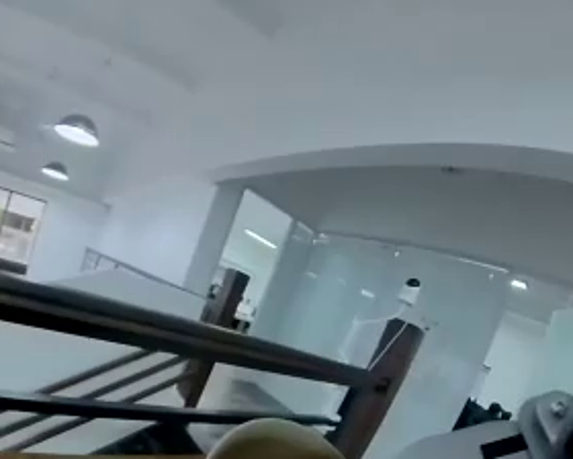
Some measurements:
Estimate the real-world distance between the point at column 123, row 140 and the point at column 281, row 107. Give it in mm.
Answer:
3884 mm
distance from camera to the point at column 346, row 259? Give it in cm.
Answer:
421.5 cm
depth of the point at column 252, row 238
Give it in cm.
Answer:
437.0 cm
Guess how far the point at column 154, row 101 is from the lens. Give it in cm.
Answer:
441.9 cm
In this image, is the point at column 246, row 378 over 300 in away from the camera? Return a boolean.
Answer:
false
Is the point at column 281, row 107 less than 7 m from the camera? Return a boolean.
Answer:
true
